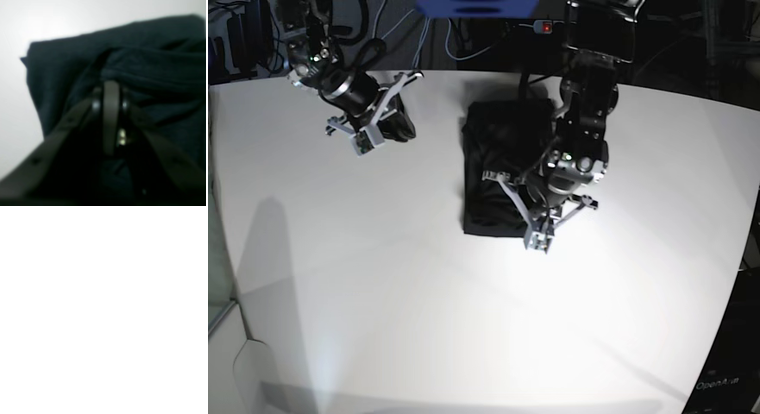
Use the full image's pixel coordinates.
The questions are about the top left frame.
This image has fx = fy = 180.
In the depth comparison of the T-shirt located at <130, 70> and the spot at pixel <89, 114>, the closer one is the spot at pixel <89, 114>.
In this image, the depth of the spot at pixel <146, 12> is roughly 15.8 cm.
In this image, the depth of the spot at pixel <144, 17> is roughly 15.8 cm.
